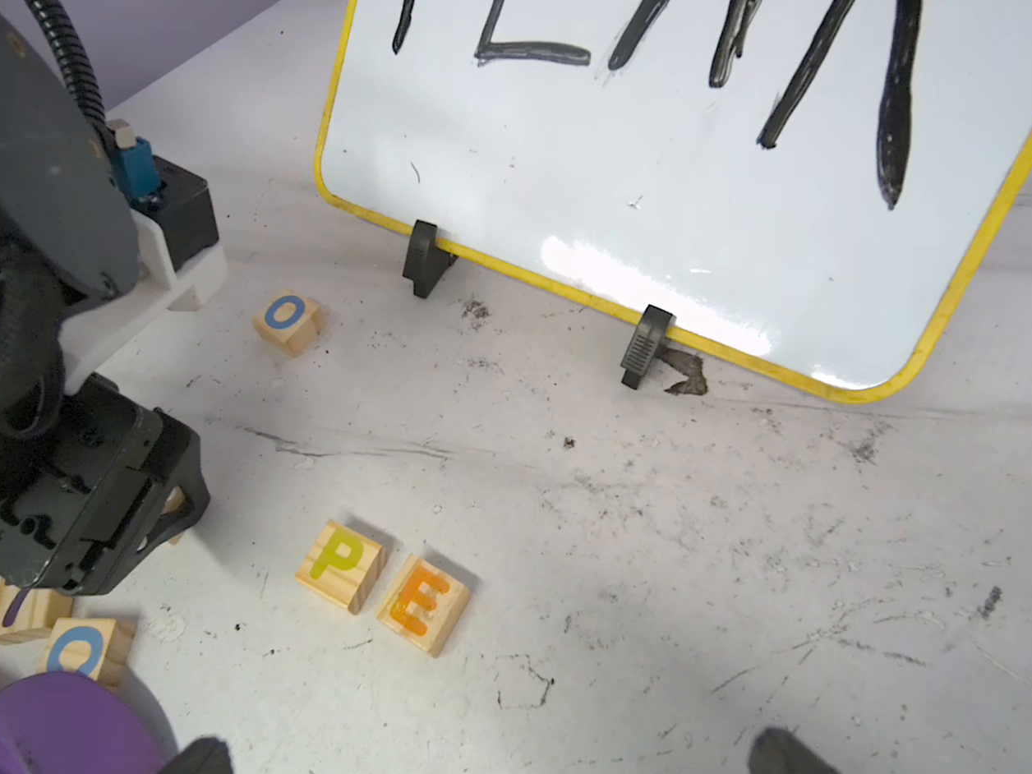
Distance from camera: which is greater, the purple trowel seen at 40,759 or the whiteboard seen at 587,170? Looks like the whiteboard.
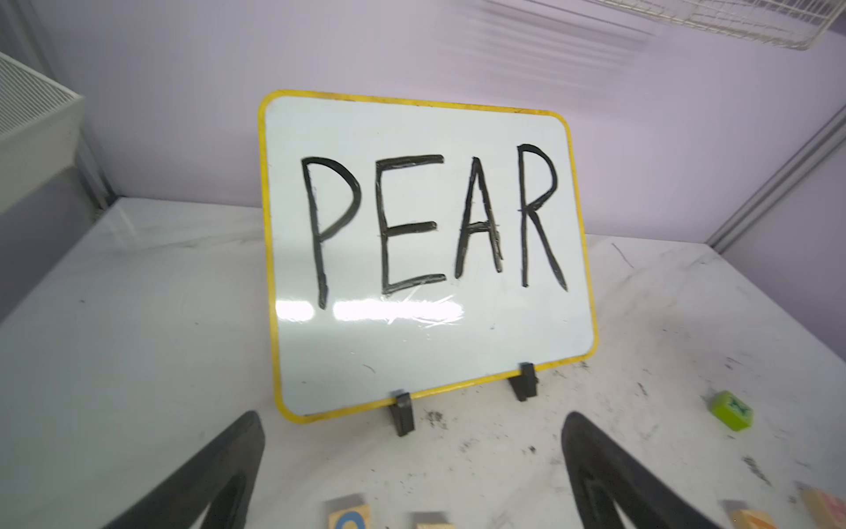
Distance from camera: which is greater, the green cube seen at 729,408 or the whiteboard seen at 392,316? Looks like the green cube.
